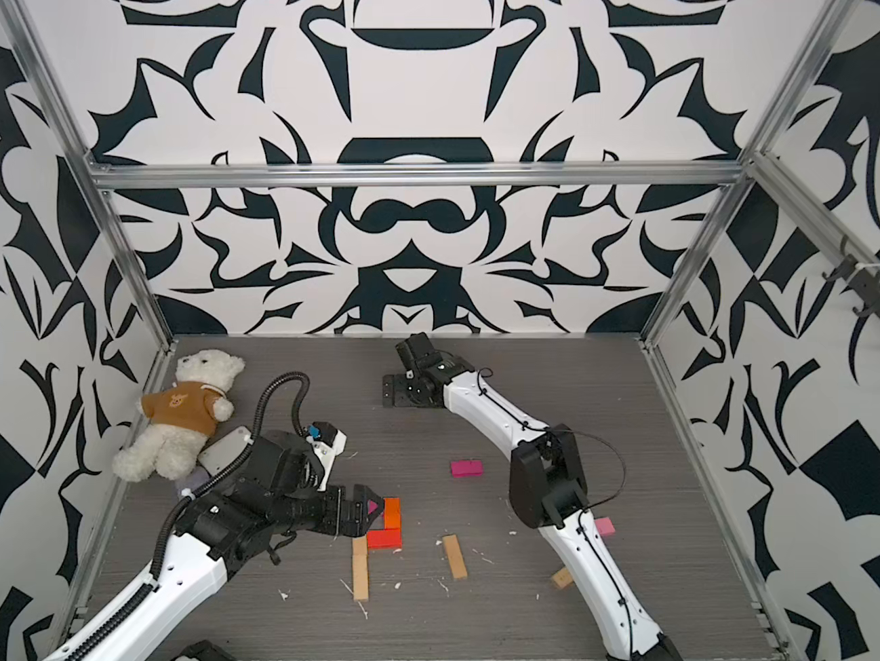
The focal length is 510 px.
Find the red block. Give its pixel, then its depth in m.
(388, 538), 0.913 m
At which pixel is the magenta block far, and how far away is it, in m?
(461, 467), 1.000 m
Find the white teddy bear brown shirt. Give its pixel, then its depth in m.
(182, 416), 0.996 m
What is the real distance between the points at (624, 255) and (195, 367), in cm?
93.8
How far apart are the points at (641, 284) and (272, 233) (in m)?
0.831
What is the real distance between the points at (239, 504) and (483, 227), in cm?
75.6
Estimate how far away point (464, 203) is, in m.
1.016
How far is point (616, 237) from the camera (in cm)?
107.7
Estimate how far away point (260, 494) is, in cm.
58.3
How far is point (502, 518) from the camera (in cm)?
94.6
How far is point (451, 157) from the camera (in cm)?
94.5
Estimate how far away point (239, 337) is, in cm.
126.6
